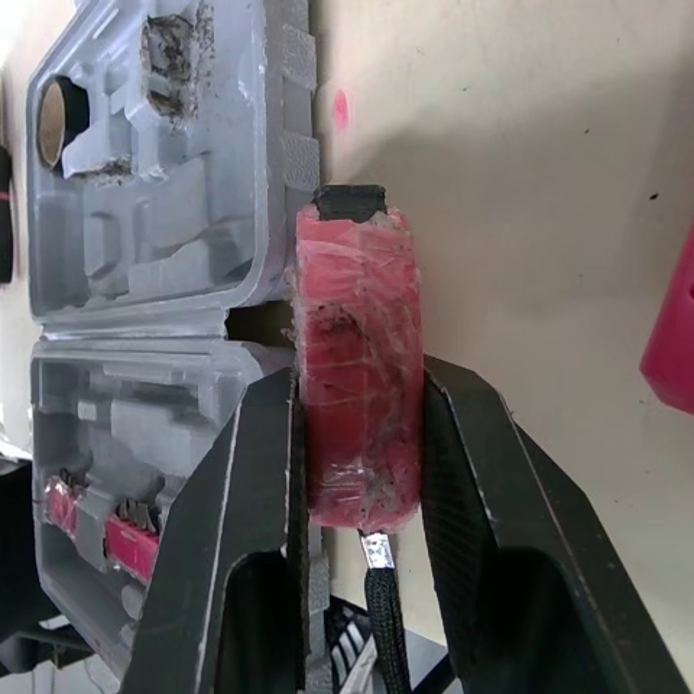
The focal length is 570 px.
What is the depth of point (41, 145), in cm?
26.8
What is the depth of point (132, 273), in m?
0.186
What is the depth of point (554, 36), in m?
0.094
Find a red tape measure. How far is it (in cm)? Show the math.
Location: (359, 331)
Opposite edges: (351, 220), (370, 531)
Size in pixels = sqrt((370 - 351)^2 + (531 - 220)^2) = 312 px
Physical size ≈ 4.5 cm
Distance from the camera = focal length * physical size / size in pixels = 570 * 4.5 / 312 = 8.2 cm
